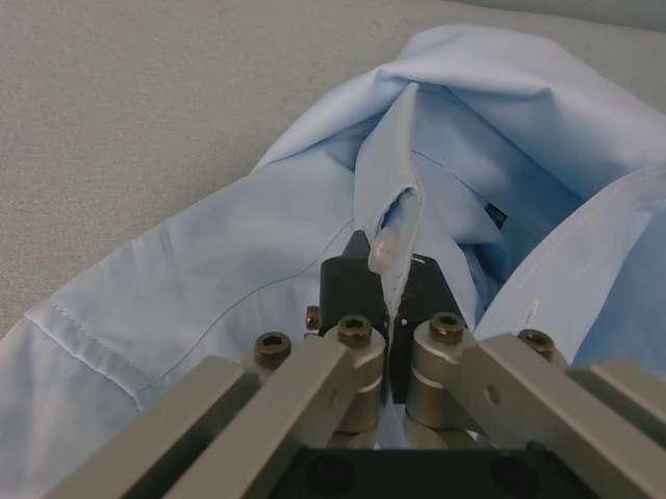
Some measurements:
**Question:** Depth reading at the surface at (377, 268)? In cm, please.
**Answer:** 16.0 centimeters from the camera.

